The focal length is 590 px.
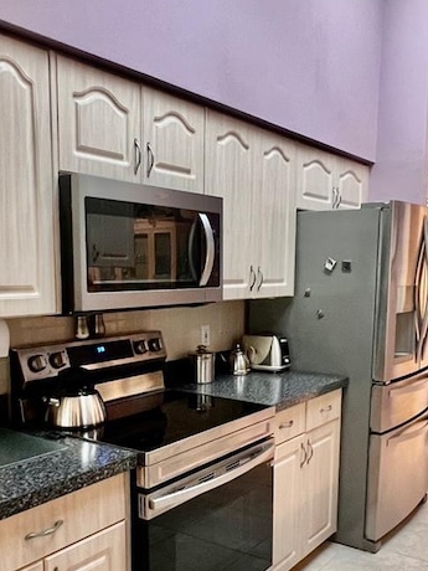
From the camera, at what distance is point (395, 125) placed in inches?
150

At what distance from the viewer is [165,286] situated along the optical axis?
7.41 ft

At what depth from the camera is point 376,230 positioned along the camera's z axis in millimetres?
2922

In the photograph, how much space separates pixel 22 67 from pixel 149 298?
2.71 ft

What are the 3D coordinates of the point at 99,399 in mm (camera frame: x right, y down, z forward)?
(-411, 411, 2094)

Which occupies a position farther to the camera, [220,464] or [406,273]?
[406,273]

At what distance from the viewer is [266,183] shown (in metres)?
2.93

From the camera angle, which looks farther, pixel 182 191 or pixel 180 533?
pixel 182 191

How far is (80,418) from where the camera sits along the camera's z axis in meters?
2.00

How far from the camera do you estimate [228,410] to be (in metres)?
2.29

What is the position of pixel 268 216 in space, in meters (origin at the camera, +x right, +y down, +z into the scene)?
(0.27, -0.32, 2.96)

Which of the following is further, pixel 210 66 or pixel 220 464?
pixel 210 66

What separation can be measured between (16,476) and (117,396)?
2.59ft

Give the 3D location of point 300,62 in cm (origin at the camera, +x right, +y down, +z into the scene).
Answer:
(42, -107, 305)

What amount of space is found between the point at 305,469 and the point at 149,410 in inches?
34.1

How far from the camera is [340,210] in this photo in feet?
10.1

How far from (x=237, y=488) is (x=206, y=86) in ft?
5.12

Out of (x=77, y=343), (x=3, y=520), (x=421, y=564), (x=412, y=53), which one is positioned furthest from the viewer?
(x=412, y=53)

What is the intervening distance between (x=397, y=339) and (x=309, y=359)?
1.57 feet

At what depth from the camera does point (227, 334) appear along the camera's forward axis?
330 centimetres

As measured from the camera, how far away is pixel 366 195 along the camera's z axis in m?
3.89

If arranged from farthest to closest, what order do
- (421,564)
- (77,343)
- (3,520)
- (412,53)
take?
(412,53) > (421,564) > (77,343) > (3,520)

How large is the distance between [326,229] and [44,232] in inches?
64.8
